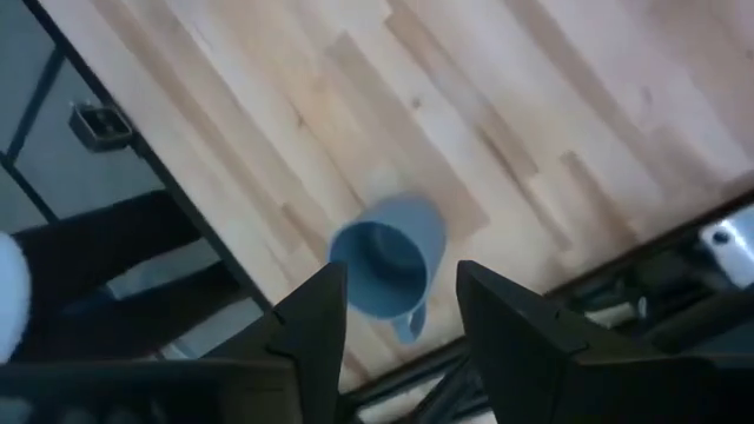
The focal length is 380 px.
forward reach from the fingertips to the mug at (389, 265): 9.7 in
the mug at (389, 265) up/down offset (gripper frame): down by 5.1 in
